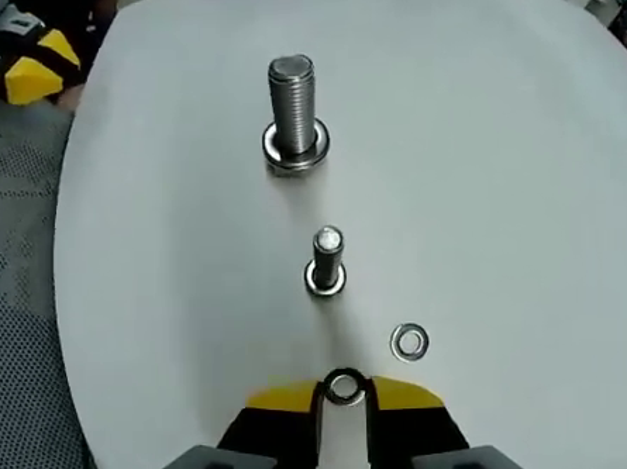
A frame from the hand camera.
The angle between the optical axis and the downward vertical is 20°.
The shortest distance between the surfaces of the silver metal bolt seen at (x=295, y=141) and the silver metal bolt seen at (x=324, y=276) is 0.045 metres.
